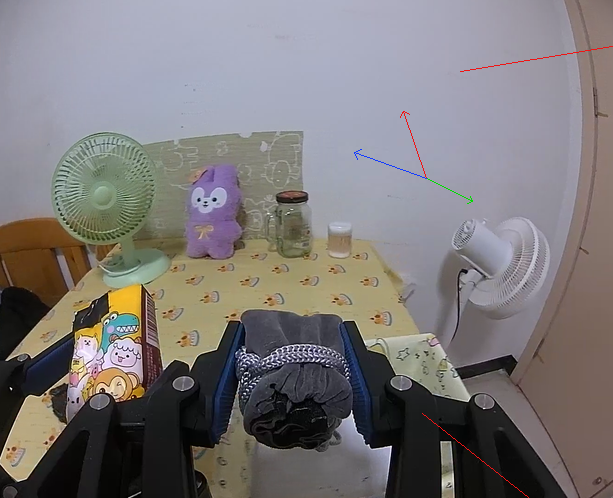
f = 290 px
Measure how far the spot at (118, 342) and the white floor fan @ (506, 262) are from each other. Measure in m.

0.775 m

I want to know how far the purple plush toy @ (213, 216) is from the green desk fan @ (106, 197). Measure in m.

0.252 m

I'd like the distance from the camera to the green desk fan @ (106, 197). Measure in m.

0.404 m

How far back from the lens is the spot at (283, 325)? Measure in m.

0.107 m

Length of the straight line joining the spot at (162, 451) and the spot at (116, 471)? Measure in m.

0.018 m

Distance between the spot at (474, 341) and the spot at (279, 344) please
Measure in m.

1.180 m

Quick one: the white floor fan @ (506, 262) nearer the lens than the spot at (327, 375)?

No

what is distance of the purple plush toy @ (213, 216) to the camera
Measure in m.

0.615 m

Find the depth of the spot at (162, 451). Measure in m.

0.046 m

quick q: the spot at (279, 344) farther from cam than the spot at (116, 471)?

Yes

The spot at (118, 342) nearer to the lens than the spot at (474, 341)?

Yes

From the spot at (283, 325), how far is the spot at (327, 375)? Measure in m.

0.031 m

